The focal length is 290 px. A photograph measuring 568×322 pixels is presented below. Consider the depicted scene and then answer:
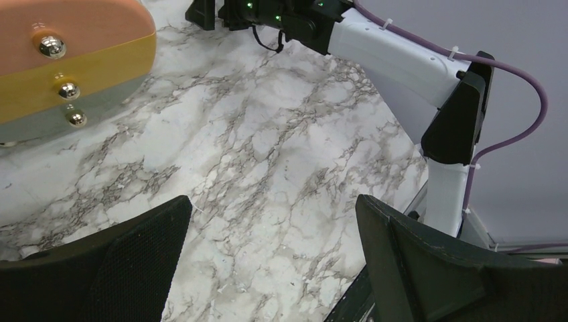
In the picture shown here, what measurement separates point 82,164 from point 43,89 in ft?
0.484

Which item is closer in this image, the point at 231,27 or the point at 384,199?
the point at 231,27

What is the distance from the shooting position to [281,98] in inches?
24.71

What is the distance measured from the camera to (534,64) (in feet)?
1.892

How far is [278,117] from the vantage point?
609mm

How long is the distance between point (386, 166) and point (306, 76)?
0.967ft

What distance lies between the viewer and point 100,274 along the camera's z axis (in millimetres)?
76

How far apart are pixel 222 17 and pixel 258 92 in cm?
16.8

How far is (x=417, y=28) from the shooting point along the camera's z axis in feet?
2.246

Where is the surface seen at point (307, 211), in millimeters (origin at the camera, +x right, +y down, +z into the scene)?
(41, 93, 578)

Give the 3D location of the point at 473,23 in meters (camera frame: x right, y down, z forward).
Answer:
(0.396, -0.299, 0.607)

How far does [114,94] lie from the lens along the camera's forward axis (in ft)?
1.323

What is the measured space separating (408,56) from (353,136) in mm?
336

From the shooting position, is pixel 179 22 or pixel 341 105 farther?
pixel 341 105

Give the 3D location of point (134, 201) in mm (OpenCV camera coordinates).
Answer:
(-232, 56, 439)

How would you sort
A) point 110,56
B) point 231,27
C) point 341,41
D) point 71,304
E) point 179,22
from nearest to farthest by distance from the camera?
point 71,304 → point 110,56 → point 341,41 → point 231,27 → point 179,22

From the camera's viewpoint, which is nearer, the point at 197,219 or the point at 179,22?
the point at 197,219

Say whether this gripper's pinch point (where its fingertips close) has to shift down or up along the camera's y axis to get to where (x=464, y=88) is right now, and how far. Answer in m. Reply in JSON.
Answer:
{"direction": "up", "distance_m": 0.109}

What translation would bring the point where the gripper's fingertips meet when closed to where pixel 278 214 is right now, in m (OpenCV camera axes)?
(-0.007, 0.075, 0.399)

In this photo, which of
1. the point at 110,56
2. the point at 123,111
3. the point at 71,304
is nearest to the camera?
the point at 71,304

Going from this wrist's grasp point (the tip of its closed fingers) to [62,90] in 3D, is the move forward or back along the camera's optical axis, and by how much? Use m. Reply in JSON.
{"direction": "forward", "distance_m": 0.161}

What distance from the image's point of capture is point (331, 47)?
41.7 cm

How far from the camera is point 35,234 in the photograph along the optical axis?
375mm

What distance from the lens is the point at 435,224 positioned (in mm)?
522

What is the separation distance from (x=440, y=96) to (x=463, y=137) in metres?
0.062

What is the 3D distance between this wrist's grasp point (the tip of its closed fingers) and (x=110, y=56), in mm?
294

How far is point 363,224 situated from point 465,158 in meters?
0.335
